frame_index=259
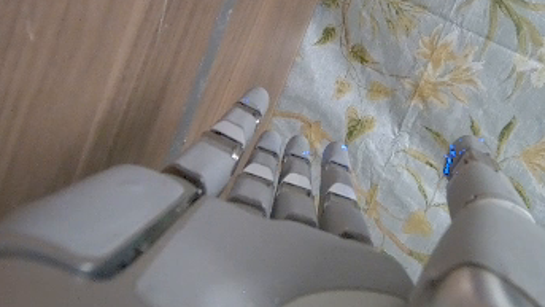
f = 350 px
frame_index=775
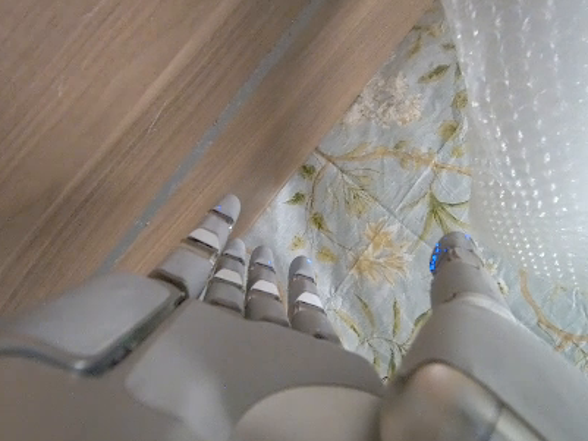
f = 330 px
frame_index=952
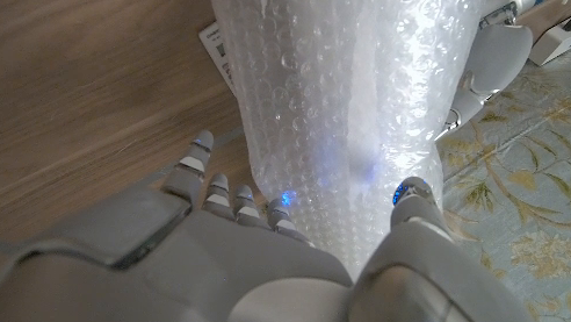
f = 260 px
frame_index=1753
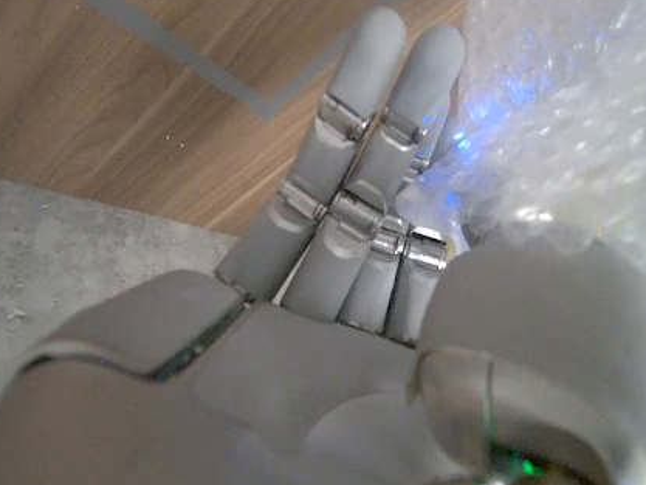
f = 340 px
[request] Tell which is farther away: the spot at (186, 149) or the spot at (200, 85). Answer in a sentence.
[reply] The spot at (186, 149) is the more distant one.
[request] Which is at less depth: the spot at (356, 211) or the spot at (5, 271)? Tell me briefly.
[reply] The spot at (356, 211), by the look of it.
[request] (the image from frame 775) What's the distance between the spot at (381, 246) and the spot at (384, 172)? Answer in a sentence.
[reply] It's about 11.4 cm.
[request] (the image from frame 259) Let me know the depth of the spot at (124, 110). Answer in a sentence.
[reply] The camera is 20.5 cm from the spot at (124, 110).
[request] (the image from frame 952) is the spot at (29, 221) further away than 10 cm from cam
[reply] yes
